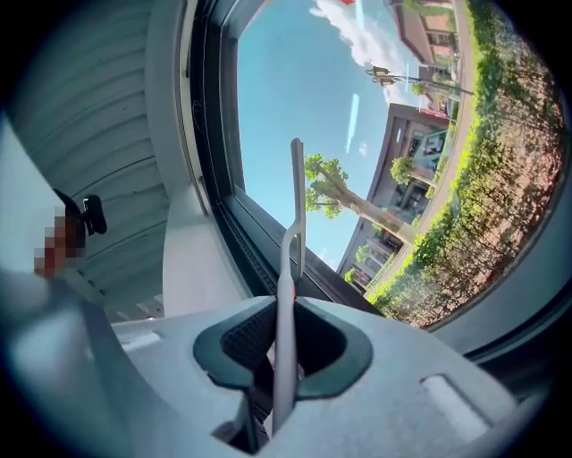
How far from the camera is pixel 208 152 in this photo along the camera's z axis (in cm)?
39.9

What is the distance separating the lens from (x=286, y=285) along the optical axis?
109 mm

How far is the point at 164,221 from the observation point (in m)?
1.177

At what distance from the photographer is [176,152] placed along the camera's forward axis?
800mm

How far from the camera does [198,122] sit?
0.332 meters

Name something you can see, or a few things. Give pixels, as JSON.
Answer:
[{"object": "handle", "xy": [284, 358]}, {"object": "blade", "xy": [299, 193]}]
